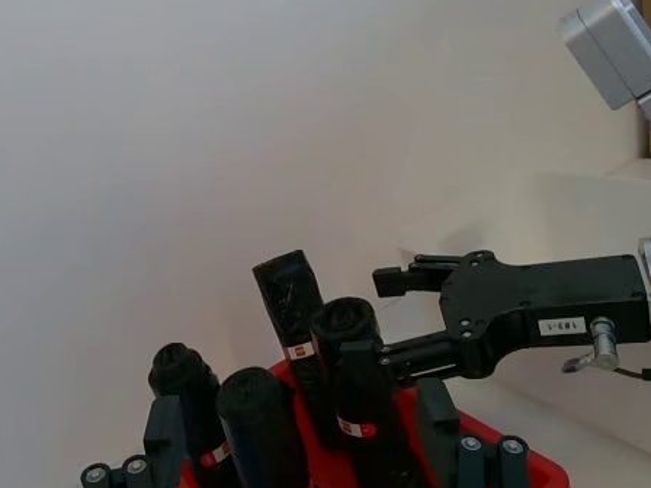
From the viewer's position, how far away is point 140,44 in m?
0.46

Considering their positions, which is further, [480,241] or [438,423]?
[480,241]

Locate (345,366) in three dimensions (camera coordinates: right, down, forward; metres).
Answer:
(0.011, 0.070, 0.335)

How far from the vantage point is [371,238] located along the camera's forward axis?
63.2cm

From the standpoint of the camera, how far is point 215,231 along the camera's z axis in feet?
1.74

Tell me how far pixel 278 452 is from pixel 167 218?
0.881ft

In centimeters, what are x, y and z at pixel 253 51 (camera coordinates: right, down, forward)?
(-6.6, -17.7, 51.5)

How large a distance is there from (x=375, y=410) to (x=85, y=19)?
0.36m

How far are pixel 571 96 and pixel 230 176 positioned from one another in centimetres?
48.7

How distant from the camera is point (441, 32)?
628 millimetres

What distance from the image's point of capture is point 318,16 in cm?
54.5

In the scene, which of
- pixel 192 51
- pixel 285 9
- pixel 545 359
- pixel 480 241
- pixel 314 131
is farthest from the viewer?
pixel 480 241

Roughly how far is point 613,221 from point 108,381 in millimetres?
492

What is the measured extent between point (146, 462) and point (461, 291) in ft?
0.66

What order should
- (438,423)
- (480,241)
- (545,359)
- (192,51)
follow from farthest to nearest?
(480,241) > (192,51) > (545,359) > (438,423)

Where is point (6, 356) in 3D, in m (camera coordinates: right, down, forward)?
(-0.259, 0.092, 0.447)

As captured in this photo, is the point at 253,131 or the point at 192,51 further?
the point at 253,131

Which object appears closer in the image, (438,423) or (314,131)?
(438,423)

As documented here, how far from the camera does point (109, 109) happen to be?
457mm

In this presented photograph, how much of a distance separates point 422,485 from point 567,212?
13.43 inches

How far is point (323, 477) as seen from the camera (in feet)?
1.48

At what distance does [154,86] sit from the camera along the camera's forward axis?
1.551 feet

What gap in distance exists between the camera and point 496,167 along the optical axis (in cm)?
71.4
